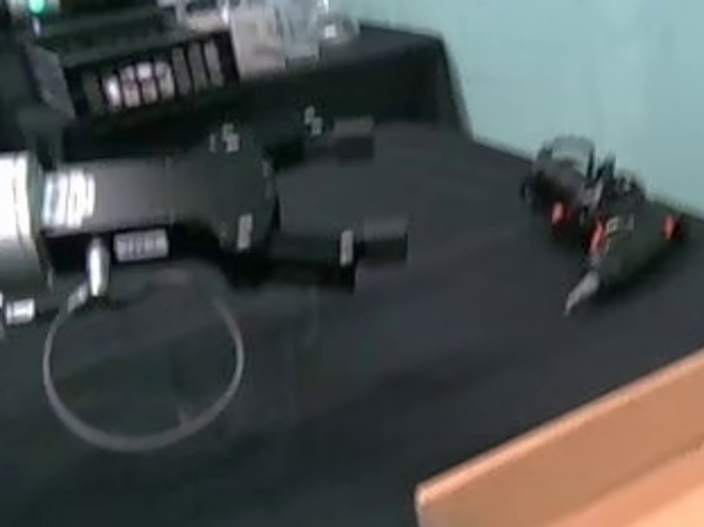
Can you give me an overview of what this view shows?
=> A robot gripper with two dark fingers reaches in from the left over a table covered in black cloth, with a loop of cable hanging beneath it. Some dark gear with red or orange parts sits on the right near a pale blue-green wall, and more equipment is at the upper left. An orange-tan edge of something fills the lower right corner, and the picture is rather blurry.
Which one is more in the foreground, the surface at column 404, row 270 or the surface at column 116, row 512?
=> The surface at column 116, row 512.
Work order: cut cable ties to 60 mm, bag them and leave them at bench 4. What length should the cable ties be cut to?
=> 60 mm
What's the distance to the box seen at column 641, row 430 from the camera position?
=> 34.0 centimeters.
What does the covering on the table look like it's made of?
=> It looks like black fabric.
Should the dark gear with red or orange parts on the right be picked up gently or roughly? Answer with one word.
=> Gently
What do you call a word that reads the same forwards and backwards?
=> A palindrome
